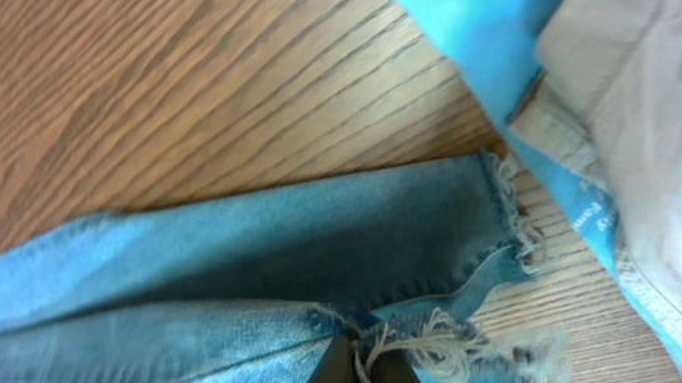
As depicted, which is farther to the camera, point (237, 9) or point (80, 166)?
point (80, 166)

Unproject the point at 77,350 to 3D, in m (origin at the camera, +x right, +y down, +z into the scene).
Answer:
(-0.187, 0.114, 0.303)

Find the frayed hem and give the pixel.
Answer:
(471, 338)

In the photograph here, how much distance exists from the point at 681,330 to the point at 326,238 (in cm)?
17.1

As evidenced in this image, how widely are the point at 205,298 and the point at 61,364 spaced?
138 millimetres

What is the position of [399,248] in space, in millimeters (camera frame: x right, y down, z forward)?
(31, 30, 217)

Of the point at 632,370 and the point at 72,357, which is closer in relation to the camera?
the point at 632,370

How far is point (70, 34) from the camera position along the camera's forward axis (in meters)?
0.226

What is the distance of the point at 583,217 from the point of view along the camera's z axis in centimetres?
17.9

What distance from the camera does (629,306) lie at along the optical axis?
0.197m

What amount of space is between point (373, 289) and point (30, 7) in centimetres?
23.3

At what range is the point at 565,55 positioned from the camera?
0.450ft

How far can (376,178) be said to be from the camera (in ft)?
0.679

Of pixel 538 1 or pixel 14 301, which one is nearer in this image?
pixel 538 1

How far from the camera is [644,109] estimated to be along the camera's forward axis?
0.456 feet

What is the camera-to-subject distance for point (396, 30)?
17.6 centimetres

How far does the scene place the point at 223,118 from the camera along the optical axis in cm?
22.0

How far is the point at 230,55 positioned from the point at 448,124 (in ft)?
0.354
